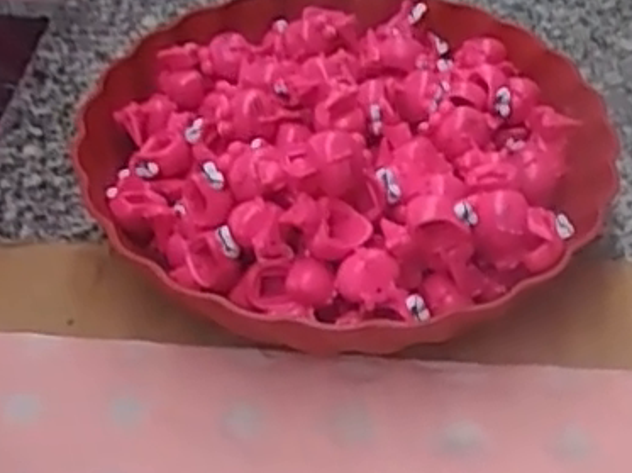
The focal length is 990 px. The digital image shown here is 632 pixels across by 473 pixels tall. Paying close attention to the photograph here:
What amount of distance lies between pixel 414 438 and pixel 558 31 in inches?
11.48

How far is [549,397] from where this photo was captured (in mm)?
412

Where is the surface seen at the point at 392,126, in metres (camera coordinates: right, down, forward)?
(0.035, -0.050, 0.453)

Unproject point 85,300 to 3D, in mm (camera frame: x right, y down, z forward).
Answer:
(-97, 28, 429)

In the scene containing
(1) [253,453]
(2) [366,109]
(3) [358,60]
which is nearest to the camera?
(1) [253,453]

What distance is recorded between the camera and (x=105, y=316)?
427 mm

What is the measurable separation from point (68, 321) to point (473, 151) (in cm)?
18.8

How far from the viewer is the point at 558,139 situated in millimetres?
470

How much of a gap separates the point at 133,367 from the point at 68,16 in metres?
0.215

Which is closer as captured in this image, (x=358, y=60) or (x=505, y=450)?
(x=505, y=450)

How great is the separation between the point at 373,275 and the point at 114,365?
0.119 metres

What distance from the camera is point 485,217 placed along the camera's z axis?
0.391m

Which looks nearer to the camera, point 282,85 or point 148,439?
point 148,439

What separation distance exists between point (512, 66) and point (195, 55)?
158mm

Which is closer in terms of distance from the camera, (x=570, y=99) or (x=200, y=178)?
(x=200, y=178)

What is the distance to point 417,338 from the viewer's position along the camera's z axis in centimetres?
39.3

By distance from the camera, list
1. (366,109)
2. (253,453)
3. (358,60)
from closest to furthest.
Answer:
(253,453) → (366,109) → (358,60)

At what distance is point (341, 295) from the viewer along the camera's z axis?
0.387m

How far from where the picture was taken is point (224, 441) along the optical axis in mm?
396

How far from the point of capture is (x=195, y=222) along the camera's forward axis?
414 mm

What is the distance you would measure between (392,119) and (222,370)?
0.460 ft

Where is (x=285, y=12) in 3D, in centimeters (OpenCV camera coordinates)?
(-1.5, -11.4, 51.4)

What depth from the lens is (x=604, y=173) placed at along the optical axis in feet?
1.476
